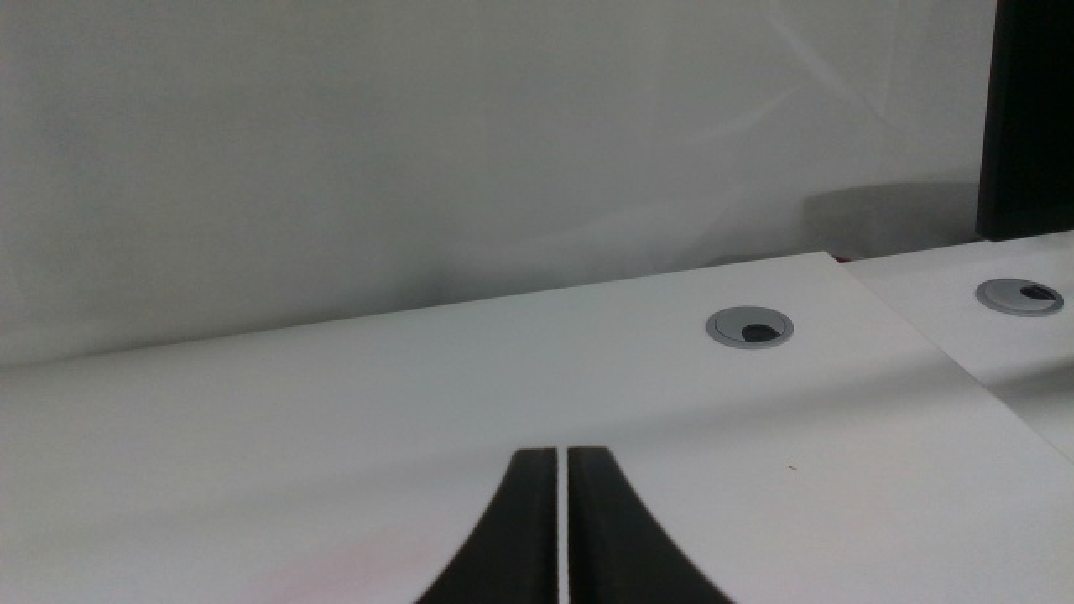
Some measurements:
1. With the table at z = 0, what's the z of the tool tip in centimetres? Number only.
18.2
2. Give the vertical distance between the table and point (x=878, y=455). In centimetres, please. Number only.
0.0
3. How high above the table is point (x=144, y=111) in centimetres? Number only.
17.1
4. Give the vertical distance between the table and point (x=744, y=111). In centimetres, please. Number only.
11.2
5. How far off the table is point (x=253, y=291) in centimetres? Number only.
3.0
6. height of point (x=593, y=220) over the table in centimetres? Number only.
4.2
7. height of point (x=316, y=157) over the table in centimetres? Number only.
12.5
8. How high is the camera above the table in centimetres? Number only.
26.6
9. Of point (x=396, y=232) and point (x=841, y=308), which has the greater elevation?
point (x=396, y=232)
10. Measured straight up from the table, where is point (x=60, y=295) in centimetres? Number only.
5.1
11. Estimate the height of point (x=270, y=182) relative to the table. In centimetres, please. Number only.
11.2
